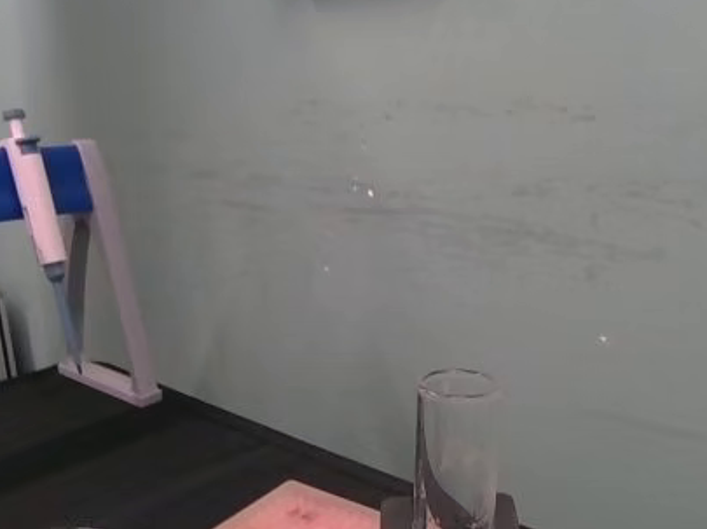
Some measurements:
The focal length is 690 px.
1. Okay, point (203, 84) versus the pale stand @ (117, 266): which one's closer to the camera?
The pale stand @ (117, 266) sits closer.
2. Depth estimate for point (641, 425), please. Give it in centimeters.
71.9 centimeters, roughly.
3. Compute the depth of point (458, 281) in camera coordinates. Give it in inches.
Somewhere near 33.1 inches.
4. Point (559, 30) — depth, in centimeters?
69.8 centimeters or so.
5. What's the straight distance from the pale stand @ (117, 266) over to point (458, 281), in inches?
The distance is about 15.3 inches.
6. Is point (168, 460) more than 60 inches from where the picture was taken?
no
